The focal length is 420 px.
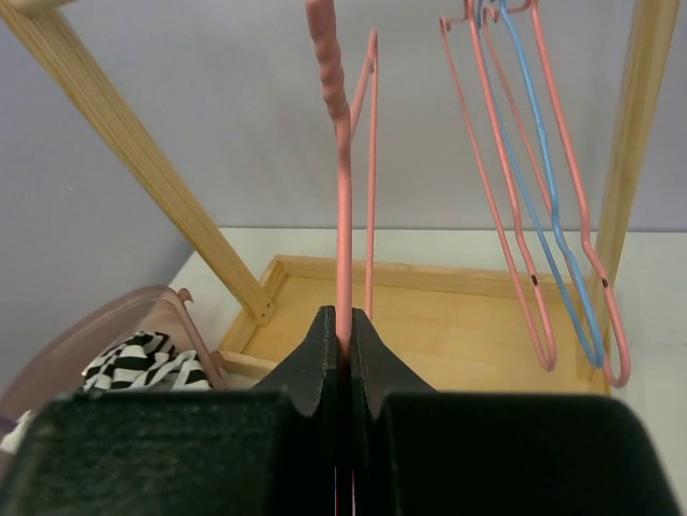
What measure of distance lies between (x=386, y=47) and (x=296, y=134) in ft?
0.781

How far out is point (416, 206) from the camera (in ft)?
2.648

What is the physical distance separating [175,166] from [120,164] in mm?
111

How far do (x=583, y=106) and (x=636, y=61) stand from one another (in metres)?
0.367

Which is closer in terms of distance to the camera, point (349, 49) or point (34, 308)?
point (349, 49)

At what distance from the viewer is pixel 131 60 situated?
764 mm

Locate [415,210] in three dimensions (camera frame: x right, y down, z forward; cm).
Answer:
(13.9, -9.2, 81.8)

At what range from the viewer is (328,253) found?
2.882ft

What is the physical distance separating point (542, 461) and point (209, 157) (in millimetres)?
942

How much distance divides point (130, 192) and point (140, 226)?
0.257 ft

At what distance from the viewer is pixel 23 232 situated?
725 mm

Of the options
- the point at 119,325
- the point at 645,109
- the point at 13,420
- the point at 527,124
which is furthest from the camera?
the point at 119,325

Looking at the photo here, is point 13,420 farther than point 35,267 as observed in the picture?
No

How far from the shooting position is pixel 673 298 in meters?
0.590

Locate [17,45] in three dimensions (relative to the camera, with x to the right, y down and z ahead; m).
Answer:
(-0.540, -0.351, 0.707)

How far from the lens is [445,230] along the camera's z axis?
0.825 metres

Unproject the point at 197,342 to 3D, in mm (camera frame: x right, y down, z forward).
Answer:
(-232, 134, 670)

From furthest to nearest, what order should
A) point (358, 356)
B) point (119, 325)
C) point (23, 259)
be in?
point (119, 325) → point (23, 259) → point (358, 356)

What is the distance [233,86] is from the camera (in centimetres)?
73.5

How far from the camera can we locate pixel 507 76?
1.887ft

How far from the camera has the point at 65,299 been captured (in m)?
0.797

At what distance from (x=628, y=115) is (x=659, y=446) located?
407 mm

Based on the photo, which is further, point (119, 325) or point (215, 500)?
point (119, 325)
